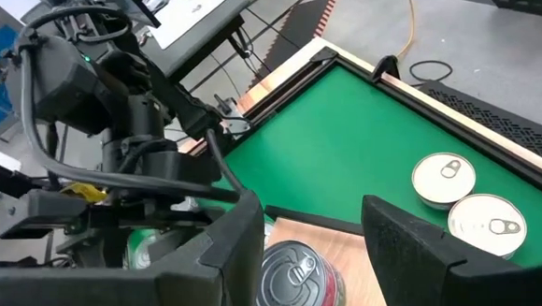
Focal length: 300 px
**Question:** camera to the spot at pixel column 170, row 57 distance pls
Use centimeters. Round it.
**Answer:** Looks like 98 centimetres.

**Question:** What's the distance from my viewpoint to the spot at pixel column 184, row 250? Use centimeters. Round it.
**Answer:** Around 7 centimetres.

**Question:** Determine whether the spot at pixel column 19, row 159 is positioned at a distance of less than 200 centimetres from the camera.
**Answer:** no

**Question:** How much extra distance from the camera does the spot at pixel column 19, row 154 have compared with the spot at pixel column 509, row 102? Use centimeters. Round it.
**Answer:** About 276 centimetres further away.

